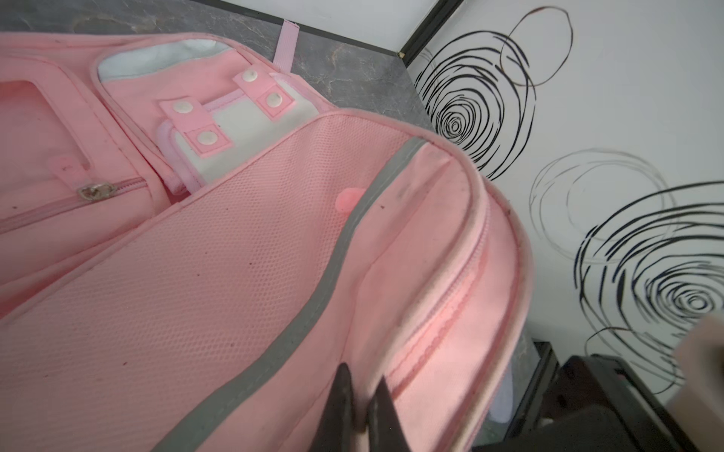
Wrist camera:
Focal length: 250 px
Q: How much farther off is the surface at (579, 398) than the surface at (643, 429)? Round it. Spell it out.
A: two centimetres
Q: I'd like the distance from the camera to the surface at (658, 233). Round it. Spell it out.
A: forty-one centimetres
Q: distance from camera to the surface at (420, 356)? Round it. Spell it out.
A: ten centimetres
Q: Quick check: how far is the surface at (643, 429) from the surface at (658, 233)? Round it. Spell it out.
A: forty-nine centimetres
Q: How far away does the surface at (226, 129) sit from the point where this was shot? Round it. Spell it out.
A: twenty-two centimetres
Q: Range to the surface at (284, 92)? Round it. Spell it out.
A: twenty-seven centimetres
